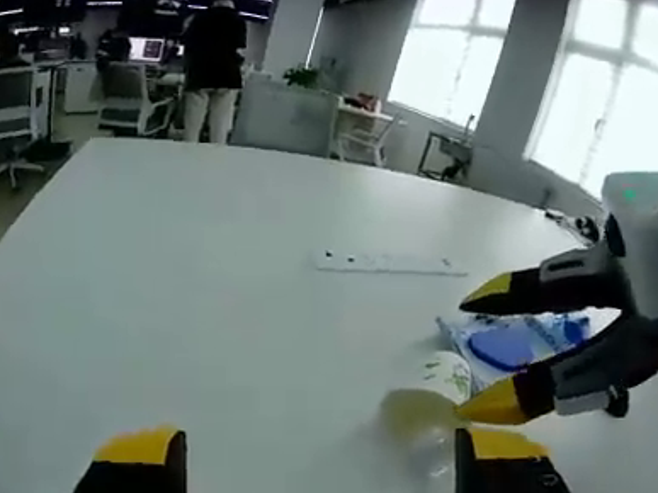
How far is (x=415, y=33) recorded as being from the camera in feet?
13.30

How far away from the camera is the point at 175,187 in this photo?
600mm

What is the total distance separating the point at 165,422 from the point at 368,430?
0.16 meters

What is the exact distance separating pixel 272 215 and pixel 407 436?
0.42m

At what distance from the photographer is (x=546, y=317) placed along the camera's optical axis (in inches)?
18.81

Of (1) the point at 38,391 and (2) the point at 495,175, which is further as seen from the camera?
(2) the point at 495,175

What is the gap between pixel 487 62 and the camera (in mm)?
3065

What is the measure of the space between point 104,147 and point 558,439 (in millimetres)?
1029

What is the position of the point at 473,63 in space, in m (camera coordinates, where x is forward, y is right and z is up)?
(3.226, 1.523, 1.958)

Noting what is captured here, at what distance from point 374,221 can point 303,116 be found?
1060mm

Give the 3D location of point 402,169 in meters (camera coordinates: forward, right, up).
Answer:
(4.065, 0.851, 0.909)

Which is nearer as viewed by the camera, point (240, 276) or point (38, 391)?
point (38, 391)

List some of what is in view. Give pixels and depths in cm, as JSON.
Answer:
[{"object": "flush socket strip", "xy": [386, 262], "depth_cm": 55.3}, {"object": "blue packet", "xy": [514, 344], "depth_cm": 41.6}]

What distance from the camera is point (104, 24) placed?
7.560ft

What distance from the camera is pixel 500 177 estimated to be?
2904mm

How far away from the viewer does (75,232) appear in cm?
39.9

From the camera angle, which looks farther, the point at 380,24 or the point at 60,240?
the point at 380,24

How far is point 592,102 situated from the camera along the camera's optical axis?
205.3 cm
